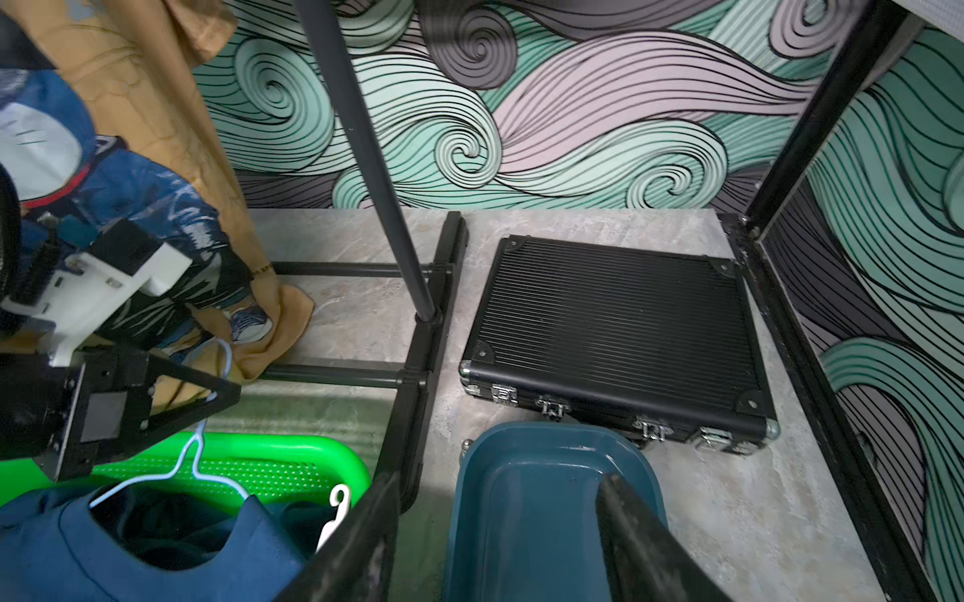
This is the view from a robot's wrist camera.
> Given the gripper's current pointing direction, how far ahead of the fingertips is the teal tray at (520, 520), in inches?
5.2 inches.
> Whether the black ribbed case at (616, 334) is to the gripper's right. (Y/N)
Y.
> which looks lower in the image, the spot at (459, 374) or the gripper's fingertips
The gripper's fingertips.
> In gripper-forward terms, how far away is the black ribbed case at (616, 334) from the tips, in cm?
24.3 centimeters.
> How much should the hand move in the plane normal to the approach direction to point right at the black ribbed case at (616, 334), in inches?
Right by 5.1 inches, down by 4.1 inches.
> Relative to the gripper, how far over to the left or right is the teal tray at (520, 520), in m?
Right by 0.026 meters.
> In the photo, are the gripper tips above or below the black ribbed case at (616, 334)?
Below.
